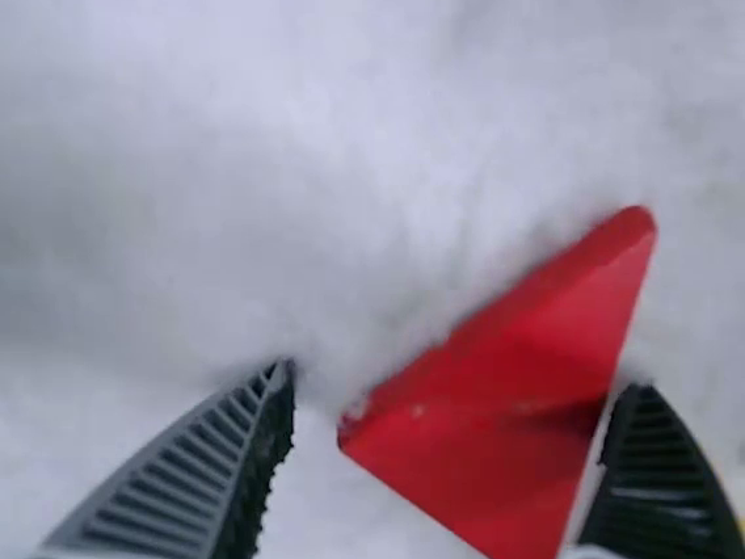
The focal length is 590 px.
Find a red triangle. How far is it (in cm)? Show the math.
Pixel: (478, 433)
Opposite edges: (433, 516), (648, 213)
Apparent span = √((648 - 433)² + (516 - 213)²) = 372 px
Real span ≈ 7.2 cm
Depth = focal length · real span / apparent span = 590 · 7.2 / 372 = 11.4 cm
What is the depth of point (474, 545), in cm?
12.8
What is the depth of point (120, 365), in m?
0.113
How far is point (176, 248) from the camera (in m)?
0.101
